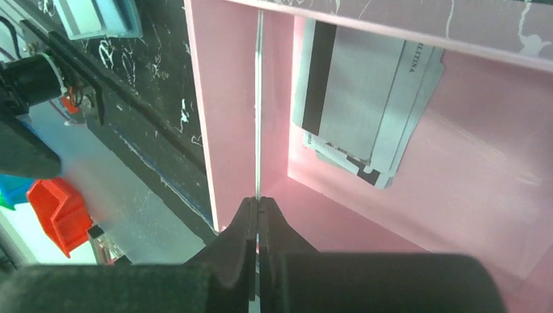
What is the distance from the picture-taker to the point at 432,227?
8.16 inches

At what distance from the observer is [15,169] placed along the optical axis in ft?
0.53

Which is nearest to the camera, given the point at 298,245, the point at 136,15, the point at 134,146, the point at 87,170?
the point at 298,245

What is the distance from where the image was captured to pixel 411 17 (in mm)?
114

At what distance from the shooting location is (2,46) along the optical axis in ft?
2.09

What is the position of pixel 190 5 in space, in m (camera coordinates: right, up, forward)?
(-0.036, 0.063, 0.144)

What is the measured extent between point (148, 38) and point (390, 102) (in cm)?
23.4

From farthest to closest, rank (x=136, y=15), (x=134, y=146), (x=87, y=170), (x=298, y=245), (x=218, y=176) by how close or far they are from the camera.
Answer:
(x=87, y=170), (x=134, y=146), (x=136, y=15), (x=218, y=176), (x=298, y=245)

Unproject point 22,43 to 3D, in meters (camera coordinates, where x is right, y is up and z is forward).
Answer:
(-0.417, 0.185, 0.552)

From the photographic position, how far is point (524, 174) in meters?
0.16

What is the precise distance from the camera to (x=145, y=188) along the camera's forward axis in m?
0.49

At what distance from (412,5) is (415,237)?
0.471ft

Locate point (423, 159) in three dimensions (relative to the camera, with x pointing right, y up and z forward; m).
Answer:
(0.079, -0.002, 0.189)

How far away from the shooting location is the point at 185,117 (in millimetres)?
336

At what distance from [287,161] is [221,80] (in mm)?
100

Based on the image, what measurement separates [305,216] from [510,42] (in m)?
0.17

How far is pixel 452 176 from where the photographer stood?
18.4 centimetres

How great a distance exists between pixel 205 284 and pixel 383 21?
4.02 inches

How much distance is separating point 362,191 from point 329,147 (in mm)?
37

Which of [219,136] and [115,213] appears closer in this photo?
[219,136]

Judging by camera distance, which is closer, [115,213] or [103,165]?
[103,165]

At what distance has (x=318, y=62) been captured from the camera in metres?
0.19

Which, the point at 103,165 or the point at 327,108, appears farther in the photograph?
the point at 103,165
